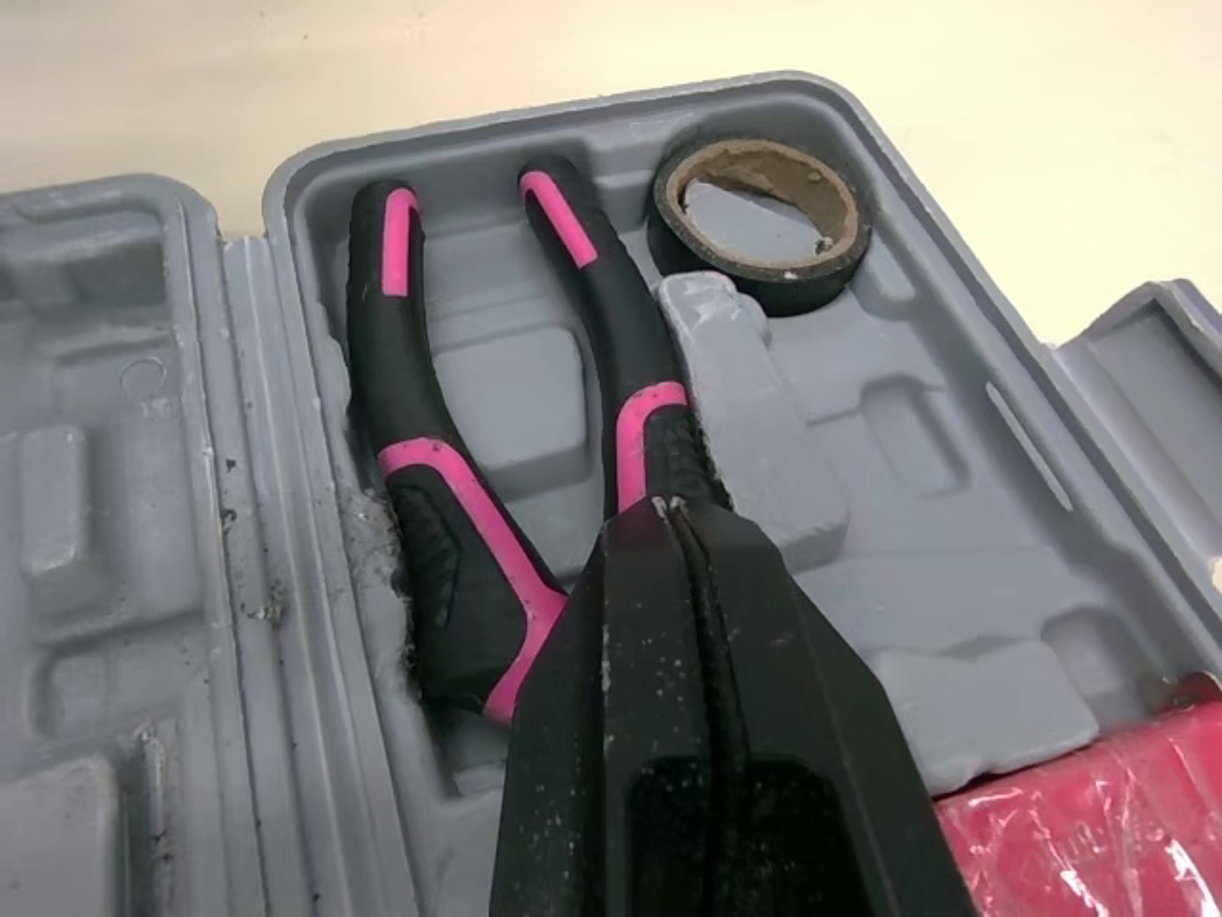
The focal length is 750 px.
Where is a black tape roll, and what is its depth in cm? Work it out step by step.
Pixel: (736, 163)
Edges: (656, 180), (859, 262)
Apparent span = sqrt((859 - 656)**2 + (262 - 180)**2) = 219 px
True span ~ 4.1 cm
Distance = focal length * true span / apparent span = 750 * 4.1 / 219 = 14.0 cm
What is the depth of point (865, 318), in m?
0.137
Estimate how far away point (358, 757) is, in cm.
9.0
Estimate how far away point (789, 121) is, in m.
0.152
